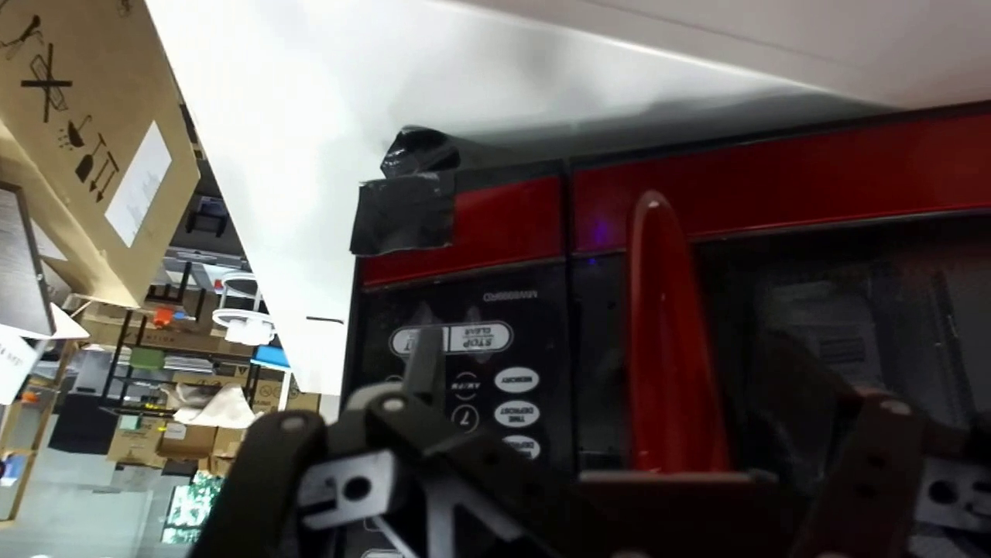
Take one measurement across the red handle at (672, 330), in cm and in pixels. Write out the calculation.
Physical size ≈ 2.5 cm
Opposite edges: (628, 333), (706, 329)
Apparent size = sqrt((706 - 628)^2 + (333 - 329)^2) = 78 px
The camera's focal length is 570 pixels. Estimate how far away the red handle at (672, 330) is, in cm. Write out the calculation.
Distance from the camera = focal length * physical size / apparent size = 570 * 2.5 / 78 = 18.3 cm
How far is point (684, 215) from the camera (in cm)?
22.6
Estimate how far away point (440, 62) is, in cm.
23.5
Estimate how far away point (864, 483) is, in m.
0.09
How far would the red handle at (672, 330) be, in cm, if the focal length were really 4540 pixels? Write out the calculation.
Distance from the camera = focal length * physical size / apparent size = 4540 * 2.5 / 78 = 145.5 cm
